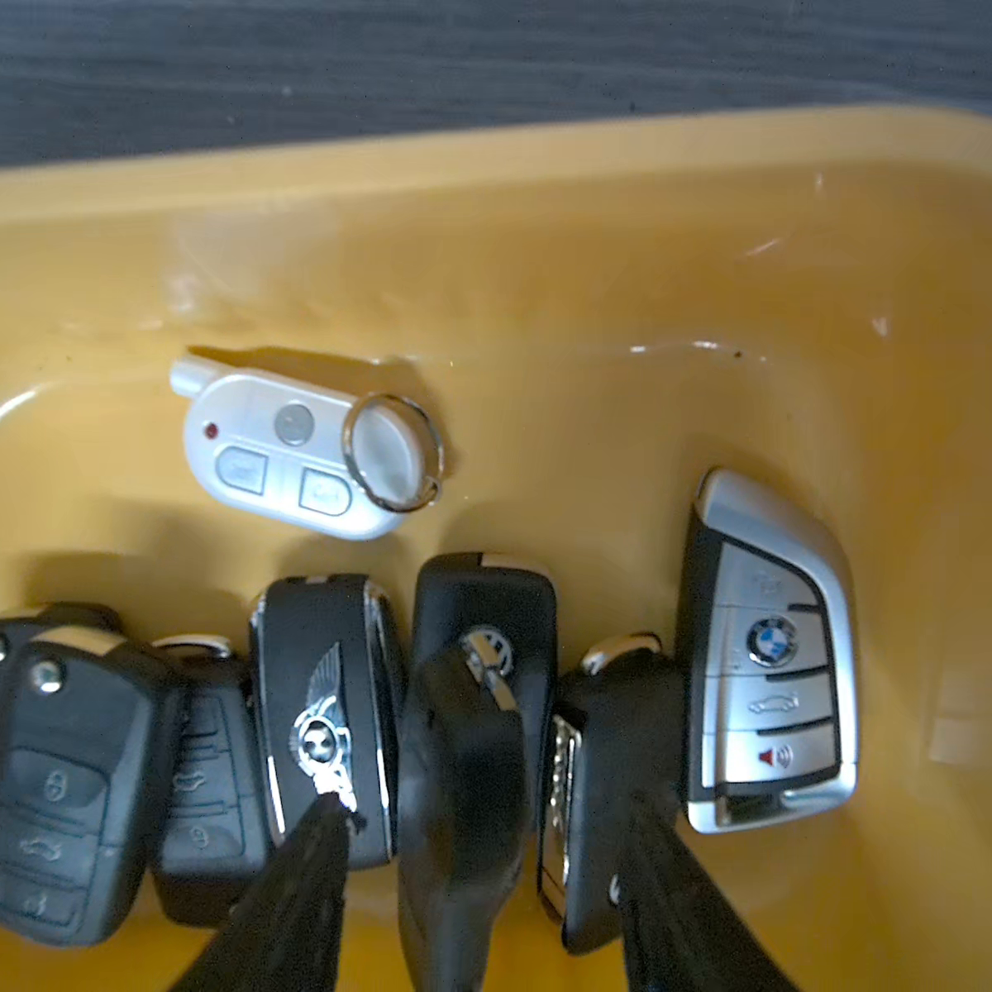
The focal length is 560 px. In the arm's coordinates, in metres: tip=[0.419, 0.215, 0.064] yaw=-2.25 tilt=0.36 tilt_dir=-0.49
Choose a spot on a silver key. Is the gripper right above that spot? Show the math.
Silver key: pixel (769, 653)
Going straight down, the gripper lands at: (502, 815)
Error right in the image ≈ 0.054 m
Error up in the image ≈ 0.017 m
Image right, in the arm's axes = (cos(yaw), sin(yaw)) = (cos(-2.25), sin(-2.25)) = (-0.628, -0.778)
Image up, in the arm's axes = (-sin(yaw), cos(yaw)) = (0.778, -0.628)
Move = error right × image right + error up × image up = 0.054 × (-0.628, -0.778) + 0.017 × (0.778, -0.628) = (-0.021, -0.053) m
Goal = tip + move = (0.419, 0.215) + (-0.021, -0.053) = (0.398, 0.162) m
Distance to move = √((-0.021)² + (-0.053)²) = 0.057 m
Lined up (within 0.02 m)? 0.057 ≥ 0.02, so no
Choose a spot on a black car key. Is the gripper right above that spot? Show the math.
Black car key: pixel (459, 773)
Going straight down, the gripper lands at: (502, 815)
Error right in the image ≈ -0.007 m
Error up in the image ≈ 0.010 m
Image right, in the arm's axes = (cos(yaw), sin(yaw)) = (cos(-2.25), sin(-2.25)) = (-0.628, -0.778)
Image up, in the arm's axes = (-sin(yaw), cos(yaw)) = (0.778, -0.628)
Move = error right × image right + error up × image up = -0.007 × (-0.628, -0.778) + 0.010 × (0.778, -0.628) = (0.012, -0.001) m
Goal = tip + move = (0.419, 0.215) + (0.012, -0.001) = (0.431, 0.214) m
Distance to move = √(0.012² + (-0.001)²) = 0.012 m
Lined up (within 0.02 m)? 0.012 < 0.02, so yes
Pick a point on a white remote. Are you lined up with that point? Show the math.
White remote: pixel (305, 456)
Going straight down, the gripper lands at: (502, 815)
Error right in the image ≈ -0.045 m
Error up in the image ≈ 0.055 m
Image right, in the arm's axes = (cos(yaw), sin(yaw)) = (cos(-2.25), sin(-2.25)) = (-0.628, -0.778)
Image up, in the arm's axes = (-sin(yaw), cos(yaw)) = (0.778, -0.628)
Move = error right × image right + error up × image up = -0.045 × (-0.628, -0.778) + 0.055 × (0.778, -0.628) = (0.071, 0.000) m
Goal = tip + move = (0.419, 0.215) + (0.071, 0.000) = (0.490, 0.215) m
Distance to move = √(0.071² + 0.000²) = 0.071 m
Lined up (within 0.02 m)? 0.071 ≥ 0.02, so no
